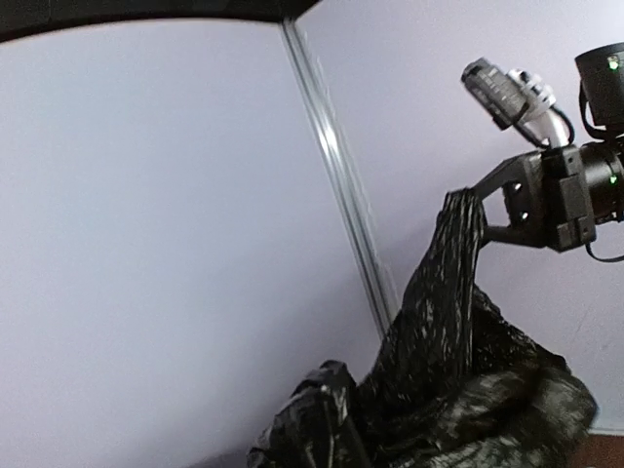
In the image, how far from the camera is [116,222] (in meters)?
0.396

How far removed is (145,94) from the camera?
42.4 cm

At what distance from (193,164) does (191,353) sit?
290 mm

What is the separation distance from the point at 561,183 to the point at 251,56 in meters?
0.582

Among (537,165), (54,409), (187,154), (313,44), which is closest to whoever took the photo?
(537,165)

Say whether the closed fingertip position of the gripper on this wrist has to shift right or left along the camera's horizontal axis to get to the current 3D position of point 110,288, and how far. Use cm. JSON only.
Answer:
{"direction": "left", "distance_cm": 28.7}

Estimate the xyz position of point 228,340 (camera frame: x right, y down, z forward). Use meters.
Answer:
(-0.145, 0.153, 0.492)

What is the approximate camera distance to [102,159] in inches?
15.10

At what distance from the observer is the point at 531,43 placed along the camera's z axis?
34.2 centimetres

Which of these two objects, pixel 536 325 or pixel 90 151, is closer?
pixel 90 151

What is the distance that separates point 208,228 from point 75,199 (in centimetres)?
20.8

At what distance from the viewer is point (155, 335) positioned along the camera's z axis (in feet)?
1.371

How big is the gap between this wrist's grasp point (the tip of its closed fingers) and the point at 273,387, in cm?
49.0

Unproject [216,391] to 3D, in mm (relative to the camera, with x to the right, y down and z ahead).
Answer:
(-163, 233, 467)

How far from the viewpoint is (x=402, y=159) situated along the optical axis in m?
0.587

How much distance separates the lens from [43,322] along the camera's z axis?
31.5 cm

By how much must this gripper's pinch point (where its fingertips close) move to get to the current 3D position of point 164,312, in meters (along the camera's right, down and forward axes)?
(-0.226, 0.046, 0.338)

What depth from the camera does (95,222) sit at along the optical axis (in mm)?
376

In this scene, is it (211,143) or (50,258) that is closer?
(50,258)

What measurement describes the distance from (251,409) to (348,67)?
0.657m

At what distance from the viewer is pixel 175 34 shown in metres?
0.452

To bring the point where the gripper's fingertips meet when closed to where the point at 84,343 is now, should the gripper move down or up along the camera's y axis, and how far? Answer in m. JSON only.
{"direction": "down", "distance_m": 0.081}

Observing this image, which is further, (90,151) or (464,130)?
(464,130)

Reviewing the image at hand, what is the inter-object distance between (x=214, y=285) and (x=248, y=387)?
0.181m

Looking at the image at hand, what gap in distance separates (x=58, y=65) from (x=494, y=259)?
77.9cm

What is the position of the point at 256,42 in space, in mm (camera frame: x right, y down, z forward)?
(-126, -402, 564)

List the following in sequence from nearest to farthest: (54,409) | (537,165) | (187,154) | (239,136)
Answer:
(537,165)
(54,409)
(187,154)
(239,136)
